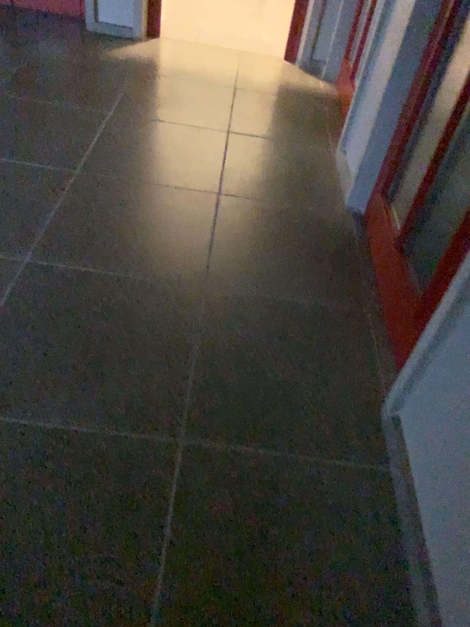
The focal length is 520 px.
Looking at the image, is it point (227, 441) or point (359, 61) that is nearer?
point (227, 441)

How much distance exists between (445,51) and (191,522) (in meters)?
1.84

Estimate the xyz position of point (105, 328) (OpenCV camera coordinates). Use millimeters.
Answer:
(-437, 72, 1761)

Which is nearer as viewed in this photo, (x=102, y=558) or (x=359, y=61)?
(x=102, y=558)

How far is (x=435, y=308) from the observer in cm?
149

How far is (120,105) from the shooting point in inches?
123

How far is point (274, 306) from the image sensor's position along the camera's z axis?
6.49ft

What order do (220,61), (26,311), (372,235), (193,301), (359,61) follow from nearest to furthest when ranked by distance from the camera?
1. (26,311)
2. (193,301)
3. (372,235)
4. (359,61)
5. (220,61)

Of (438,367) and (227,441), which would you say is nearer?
(438,367)

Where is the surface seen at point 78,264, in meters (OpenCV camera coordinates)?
(-0.60, -0.16, 1.99)

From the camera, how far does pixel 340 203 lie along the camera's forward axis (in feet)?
8.58

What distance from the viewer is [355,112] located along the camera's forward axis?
273 centimetres

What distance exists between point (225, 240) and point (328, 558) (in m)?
1.35

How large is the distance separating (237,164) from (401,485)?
188cm

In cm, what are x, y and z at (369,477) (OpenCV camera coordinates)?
(39, 49, 149)

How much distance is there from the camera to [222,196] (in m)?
2.51

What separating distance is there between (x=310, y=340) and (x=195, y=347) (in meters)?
0.42

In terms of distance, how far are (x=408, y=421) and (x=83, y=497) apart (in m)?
0.91

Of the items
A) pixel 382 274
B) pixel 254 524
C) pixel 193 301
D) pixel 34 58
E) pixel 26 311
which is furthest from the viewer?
pixel 34 58

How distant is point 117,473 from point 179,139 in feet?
6.70

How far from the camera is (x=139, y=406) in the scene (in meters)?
1.56

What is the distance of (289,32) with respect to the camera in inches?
174

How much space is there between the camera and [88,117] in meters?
2.94
